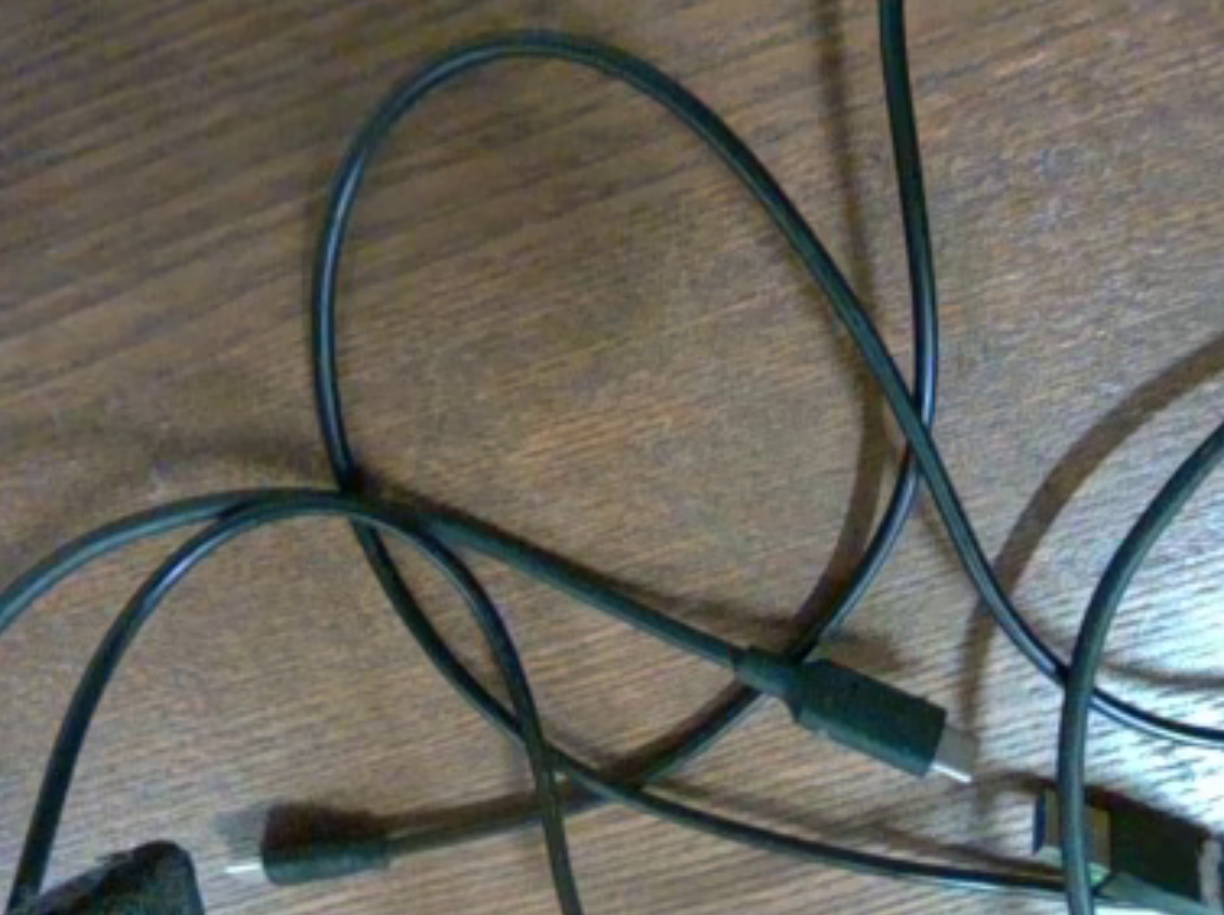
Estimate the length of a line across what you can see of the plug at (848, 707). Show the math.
Actual size ~ 4.5 cm
Edge pixels: (738, 661), (972, 759)
Size in the image = sqrt((972 - 738)**2 + (759 - 661)**2) = 254 px
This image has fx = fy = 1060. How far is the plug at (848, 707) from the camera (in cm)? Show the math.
Distance from the camera = focal length * actual size / size in the image = 1060 * 4.5 / 254 = 18.8 cm
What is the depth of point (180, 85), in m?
0.162
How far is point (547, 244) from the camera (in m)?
0.167
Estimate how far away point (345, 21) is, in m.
0.159
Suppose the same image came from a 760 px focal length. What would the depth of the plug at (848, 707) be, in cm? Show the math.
Distance from the camera = focal length * actual size / size in the image = 760 * 4.5 / 254 = 13.5 cm
